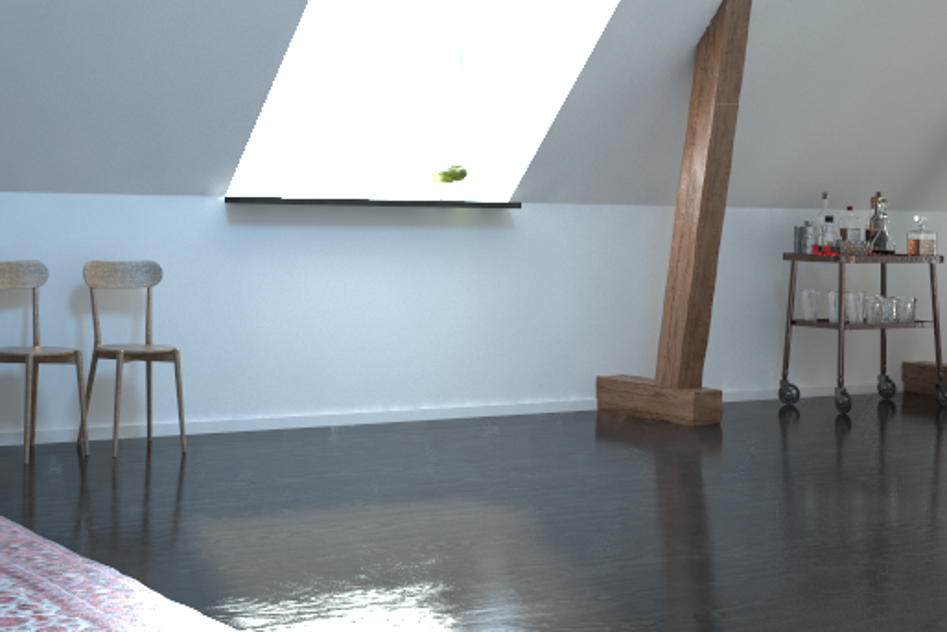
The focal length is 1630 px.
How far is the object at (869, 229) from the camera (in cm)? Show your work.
Endpoints: (873, 196), (868, 253)
Real span ≈ 28.7 cm
Span in pixels = √((873 - 868)² + (253 - 196)²) = 57 px
Distance = focal length × real span / span in pixels = 1630 × 28.7 / 57 = 820.7 cm
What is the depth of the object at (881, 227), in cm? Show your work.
Endpoints: (878, 193), (886, 254)
Real span ≈ 30.3 cm
Span in pixels = √((886 - 878)² + (254 - 193)²) = 62 px
Distance = focal length × real span / span in pixels = 1630 × 30.3 / 62 = 796.6 cm
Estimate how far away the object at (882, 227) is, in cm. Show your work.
Endpoints: (878, 193), (887, 254)
Real span ≈ 29.6 cm
Span in pixels = √((887 - 878)² + (254 - 193)²) = 62 px
Distance = focal length × real span / span in pixels = 1630 × 29.6 / 62 = 778.2 cm
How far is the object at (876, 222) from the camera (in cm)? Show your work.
Endpoints: (876, 193), (878, 254)
Real span ≈ 29.8 cm
Span in pixels = √((878 - 876)² + (254 - 193)²) = 61 px
Distance = focal length × real span / span in pixels = 1630 × 29.8 / 61 = 796.3 cm
